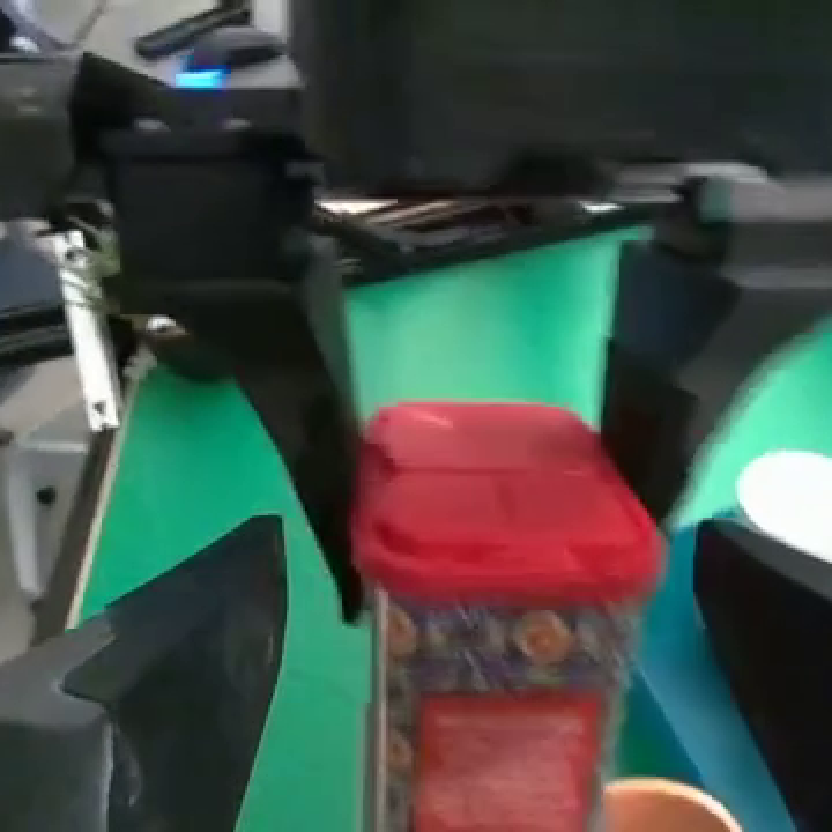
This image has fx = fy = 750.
Sideways, where's the cap compared to the fingertips?
Answer:
0.1 centimetres right
Tell me the horizontal and vertical moves to align the end effector with the box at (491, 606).
Answer:
0.1 centimetres left; 0.8 centimetres down
what depth is the box at
Answer:
about 10.9 centimetres
